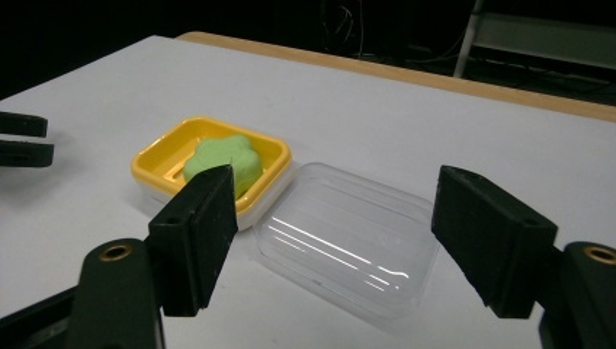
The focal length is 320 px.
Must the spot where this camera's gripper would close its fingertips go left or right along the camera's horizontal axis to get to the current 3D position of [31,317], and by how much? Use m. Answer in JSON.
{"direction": "left", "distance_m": 0.060}

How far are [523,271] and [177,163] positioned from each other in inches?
11.97

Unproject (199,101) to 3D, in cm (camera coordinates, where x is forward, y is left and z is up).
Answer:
(42.2, 14.4, 9.8)

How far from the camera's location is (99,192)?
306 mm

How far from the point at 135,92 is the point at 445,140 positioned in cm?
41.8

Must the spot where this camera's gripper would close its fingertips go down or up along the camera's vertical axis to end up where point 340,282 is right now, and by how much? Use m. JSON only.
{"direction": "down", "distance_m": 0.070}

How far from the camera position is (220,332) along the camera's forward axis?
8.05 inches

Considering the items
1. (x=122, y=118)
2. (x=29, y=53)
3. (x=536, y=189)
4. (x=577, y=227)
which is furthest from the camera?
(x=29, y=53)

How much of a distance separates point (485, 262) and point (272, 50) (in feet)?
1.856

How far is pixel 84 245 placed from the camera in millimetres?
262

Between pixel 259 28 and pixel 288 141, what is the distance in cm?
128.8

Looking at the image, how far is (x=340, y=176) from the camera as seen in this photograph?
299 millimetres

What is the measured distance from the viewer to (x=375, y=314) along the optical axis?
8.12 inches

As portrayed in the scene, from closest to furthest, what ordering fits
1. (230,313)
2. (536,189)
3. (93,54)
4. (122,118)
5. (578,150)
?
(230,313)
(536,189)
(578,150)
(122,118)
(93,54)

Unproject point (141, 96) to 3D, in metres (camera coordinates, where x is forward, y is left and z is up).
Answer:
(0.441, 0.233, 0.109)

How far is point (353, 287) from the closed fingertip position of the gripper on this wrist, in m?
0.132

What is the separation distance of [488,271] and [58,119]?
0.507 meters

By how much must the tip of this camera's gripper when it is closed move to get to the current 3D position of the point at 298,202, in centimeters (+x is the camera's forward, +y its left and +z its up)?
(16.7, 1.7, -1.9)

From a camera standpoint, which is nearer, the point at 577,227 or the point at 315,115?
the point at 577,227

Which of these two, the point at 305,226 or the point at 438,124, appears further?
the point at 438,124

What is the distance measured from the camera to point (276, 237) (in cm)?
25.4

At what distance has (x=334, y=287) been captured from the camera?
0.221m

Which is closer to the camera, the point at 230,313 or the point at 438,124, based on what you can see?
the point at 230,313

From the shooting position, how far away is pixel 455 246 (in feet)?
0.286

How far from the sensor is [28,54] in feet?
2.462

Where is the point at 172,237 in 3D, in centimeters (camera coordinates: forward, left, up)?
(6.5, 2.8, -1.3)

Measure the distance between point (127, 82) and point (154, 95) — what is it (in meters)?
0.075
